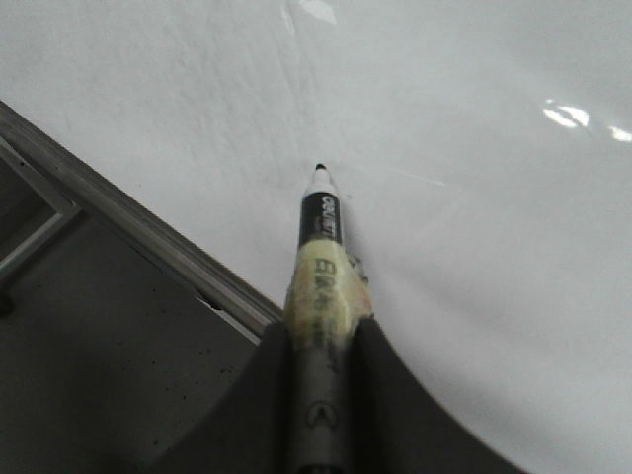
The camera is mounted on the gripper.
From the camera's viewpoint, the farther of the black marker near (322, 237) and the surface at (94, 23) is the surface at (94, 23).
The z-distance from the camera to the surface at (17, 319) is 115 cm.
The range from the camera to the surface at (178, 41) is 22 cm.
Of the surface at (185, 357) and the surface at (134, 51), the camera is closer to the surface at (134, 51).
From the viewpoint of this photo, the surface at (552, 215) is 16 cm away.
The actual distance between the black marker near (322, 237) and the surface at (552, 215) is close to 8 cm.
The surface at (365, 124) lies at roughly 19 cm from the camera.
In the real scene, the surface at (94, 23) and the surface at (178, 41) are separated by 6 cm, point to point.
